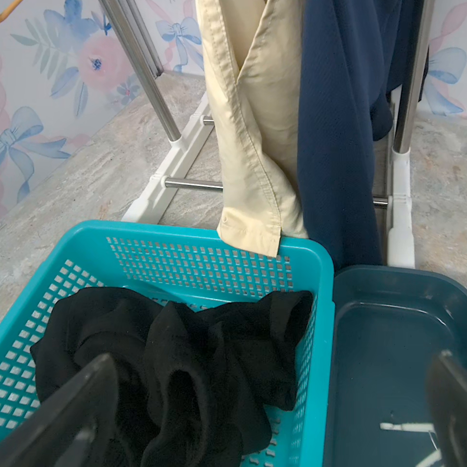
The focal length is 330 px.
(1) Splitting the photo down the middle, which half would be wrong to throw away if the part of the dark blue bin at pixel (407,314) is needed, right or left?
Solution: right
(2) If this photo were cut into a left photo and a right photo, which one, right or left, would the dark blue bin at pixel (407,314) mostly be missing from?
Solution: left
